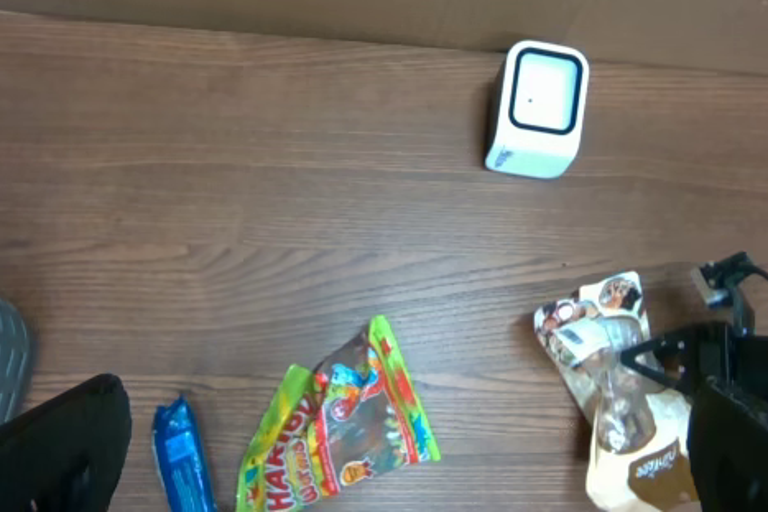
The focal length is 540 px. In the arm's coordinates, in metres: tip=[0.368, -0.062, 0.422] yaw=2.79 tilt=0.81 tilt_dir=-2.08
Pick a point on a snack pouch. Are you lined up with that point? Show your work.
Snack pouch: pixel (344, 428)
Where the gripper would land, going straight down: (326, 407)
Error right in the image ≈ 0.016 m
Error up in the image ≈ -0.017 m
Image right, in the arm's axes = (cos(yaw), sin(yaw)) = (cos(2.79), sin(2.79)) = (-0.939, 0.344)
Image up, in the arm's axes = (-sin(yaw), cos(yaw)) = (-0.344, -0.939)
Move = error right × image right + error up × image up = 0.016 × (-0.939, 0.344) + (-0.017) × (-0.344, -0.939) = (-0.009, 0.021) m
Goal = tip + move = (0.368, -0.062) + (-0.009, 0.021) = (0.359, -0.041) m
Length of the move = √((-0.009)² + 0.021²) = 0.023 m
Lined up (within 0.02 m)? 0.023 ≥ 0.02, so no
